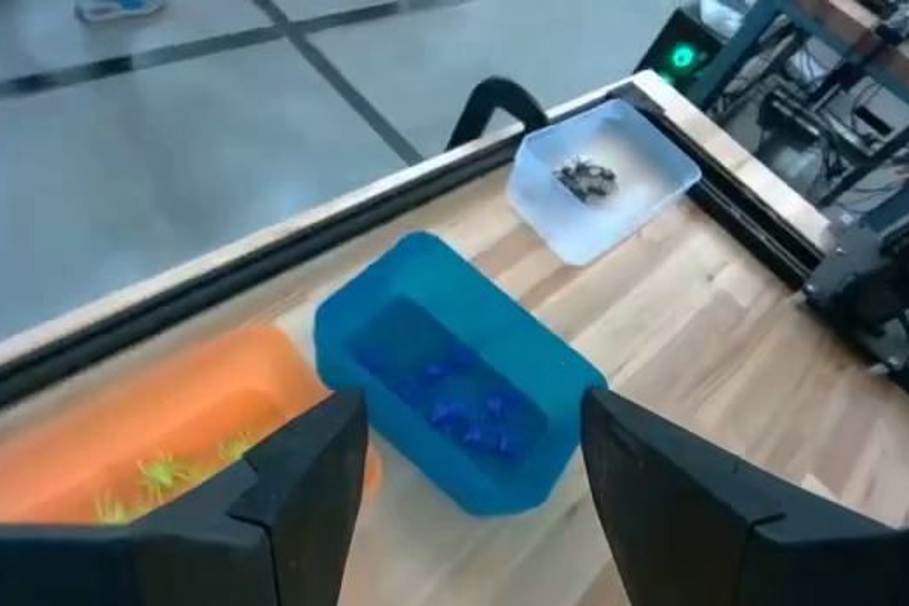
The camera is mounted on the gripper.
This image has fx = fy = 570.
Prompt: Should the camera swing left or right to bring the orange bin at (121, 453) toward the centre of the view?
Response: left

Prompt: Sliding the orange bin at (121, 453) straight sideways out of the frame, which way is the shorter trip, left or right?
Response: left

